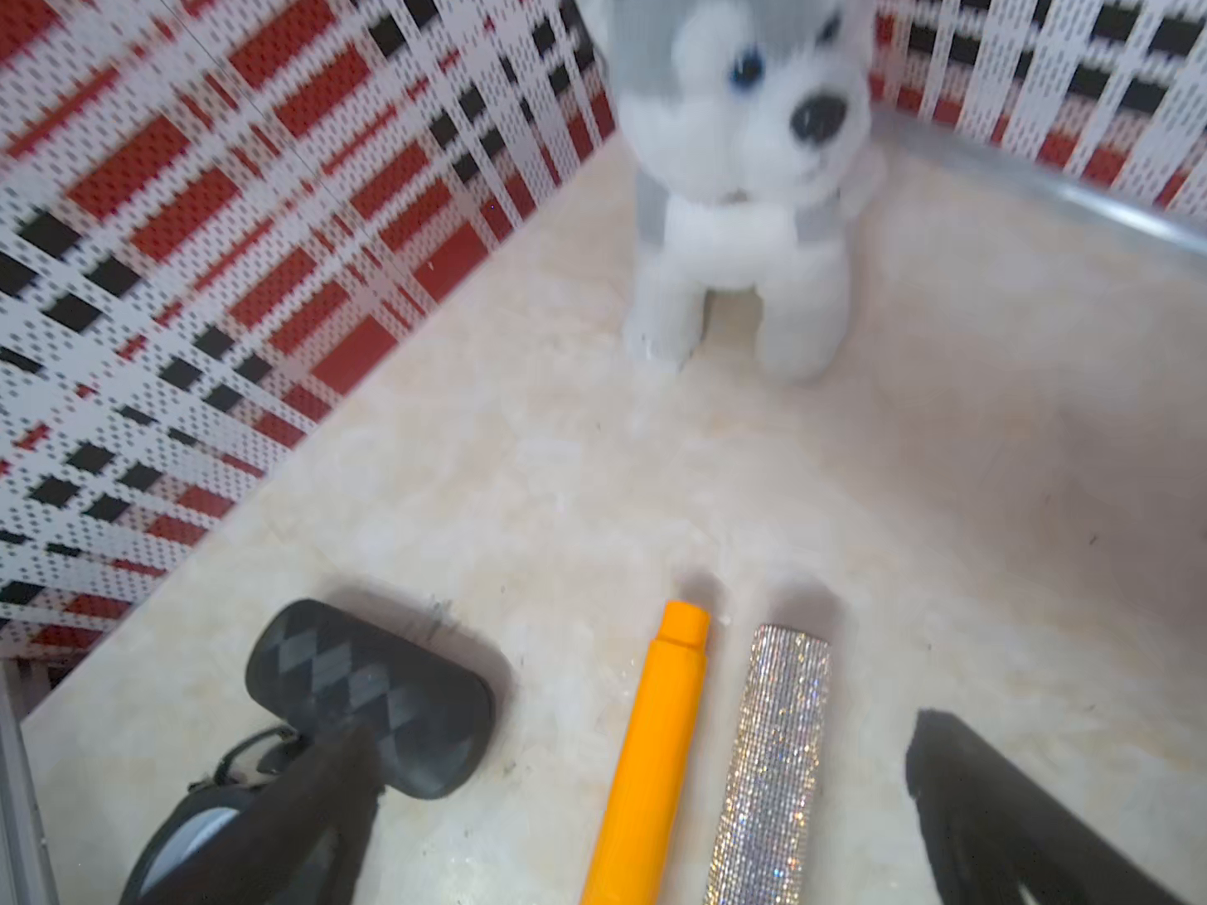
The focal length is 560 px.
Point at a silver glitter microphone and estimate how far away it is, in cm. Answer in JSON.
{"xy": [758, 861], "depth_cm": 23.1}
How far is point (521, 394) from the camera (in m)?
0.40
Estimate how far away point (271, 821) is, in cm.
7.1
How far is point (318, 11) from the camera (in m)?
0.35
